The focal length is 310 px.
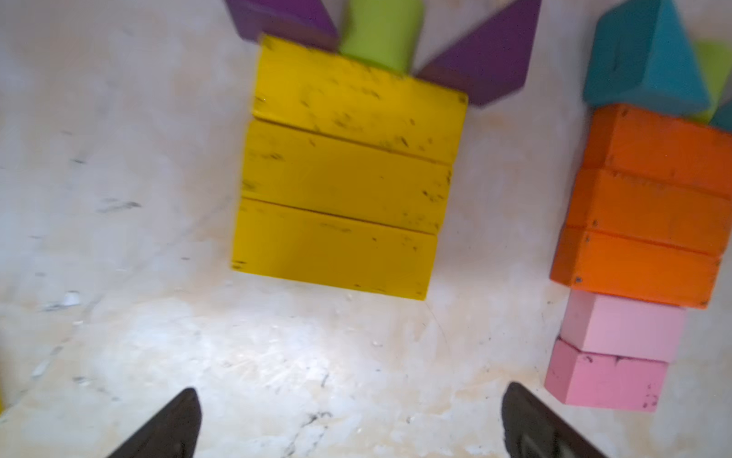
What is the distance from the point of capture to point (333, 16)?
144 millimetres

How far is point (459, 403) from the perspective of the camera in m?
0.177

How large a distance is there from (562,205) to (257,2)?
176 mm

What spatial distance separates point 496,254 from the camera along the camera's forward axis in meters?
0.174

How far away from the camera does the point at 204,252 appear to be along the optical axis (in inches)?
5.45

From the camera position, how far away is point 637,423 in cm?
20.8

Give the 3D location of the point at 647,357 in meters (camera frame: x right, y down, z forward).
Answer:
(0.157, 0.068, 0.185)

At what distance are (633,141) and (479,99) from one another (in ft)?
0.284

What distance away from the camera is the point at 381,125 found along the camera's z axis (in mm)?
139

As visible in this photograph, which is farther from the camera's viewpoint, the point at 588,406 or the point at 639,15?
the point at 588,406

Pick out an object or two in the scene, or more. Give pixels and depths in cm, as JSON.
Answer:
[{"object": "lime cylinder", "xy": [379, 21], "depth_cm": 13.3}]

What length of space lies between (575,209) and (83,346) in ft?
0.830

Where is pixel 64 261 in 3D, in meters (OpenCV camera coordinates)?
(-0.134, 0.013, 0.125)

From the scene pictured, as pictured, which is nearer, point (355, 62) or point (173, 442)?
point (173, 442)

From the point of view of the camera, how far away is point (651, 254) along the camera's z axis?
0.180 metres

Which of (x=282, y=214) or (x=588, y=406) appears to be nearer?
(x=282, y=214)

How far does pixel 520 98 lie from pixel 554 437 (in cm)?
14.6

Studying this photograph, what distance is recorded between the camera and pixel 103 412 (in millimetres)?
133
